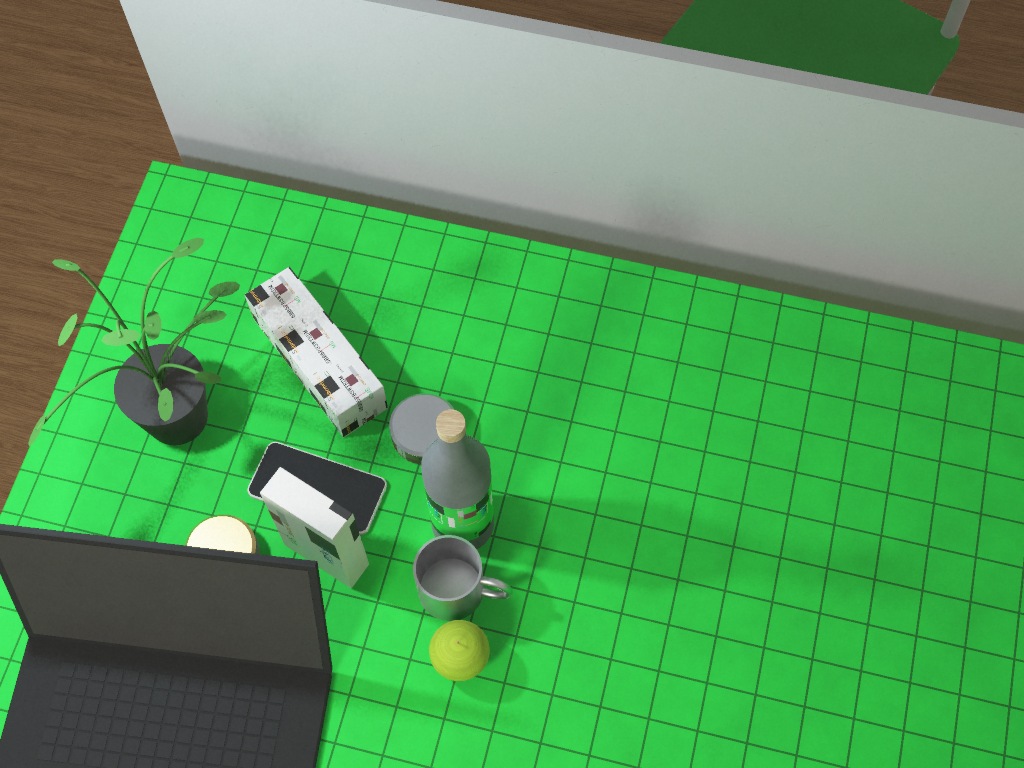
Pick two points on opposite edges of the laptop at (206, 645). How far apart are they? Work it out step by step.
True span ≈ 36.6 cm
Edge pixels: (26, 645), (329, 645)
Apparent span = 329 - 26 = 303 px
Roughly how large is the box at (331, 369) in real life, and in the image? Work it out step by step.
True span ≈ 22.1 cm
Edge pixels: (265, 282), (369, 420)
Apparent span = √((369 - 265)² + (420 - 282)²) = 173 px
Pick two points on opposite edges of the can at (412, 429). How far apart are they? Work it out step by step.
True span ≈ 8.7 cm
Edge pixels: (399, 454), (432, 394)
Apparent span = √((432 - 399)² + (454 - 394)²) = 68 px
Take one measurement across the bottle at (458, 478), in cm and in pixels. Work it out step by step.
True span ≈ 7.3 cm
Edge pixels: (423, 481), (490, 477)
Apparent span = √((490 - 423)² + (481 - 477)²) = 67 px
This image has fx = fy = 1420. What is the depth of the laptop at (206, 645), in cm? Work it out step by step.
Depth = focal length × true span / apparent span = 1420 × 36.6 / 303 = 171.5 cm
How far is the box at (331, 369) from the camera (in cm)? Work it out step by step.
Depth = focal length × true span / apparent span = 1420 × 22.1 / 173 = 181.4 cm
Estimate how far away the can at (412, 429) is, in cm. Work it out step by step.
Depth = focal length × true span / apparent span = 1420 × 8.7 / 68 = 181.7 cm
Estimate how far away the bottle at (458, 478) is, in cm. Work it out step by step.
Depth = focal length × true span / apparent span = 1420 × 7.3 / 67 = 154.7 cm
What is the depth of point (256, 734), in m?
1.605
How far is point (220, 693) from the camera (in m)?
1.626
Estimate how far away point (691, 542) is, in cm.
171.1
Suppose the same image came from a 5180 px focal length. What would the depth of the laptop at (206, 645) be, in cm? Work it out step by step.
Depth = focal length × true span / apparent span = 5180 × 36.6 / 303 = 625.7 cm
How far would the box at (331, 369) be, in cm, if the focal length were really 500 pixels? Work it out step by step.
Depth = focal length × true span / apparent span = 500 × 22.1 / 173 = 63.9 cm
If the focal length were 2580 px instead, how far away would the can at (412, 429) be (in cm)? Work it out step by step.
Depth = focal length × true span / apparent span = 2580 × 8.7 / 68 = 330.1 cm
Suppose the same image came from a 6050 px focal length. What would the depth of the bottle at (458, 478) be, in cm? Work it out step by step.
Depth = focal length × true span / apparent span = 6050 × 7.3 / 67 = 659.2 cm
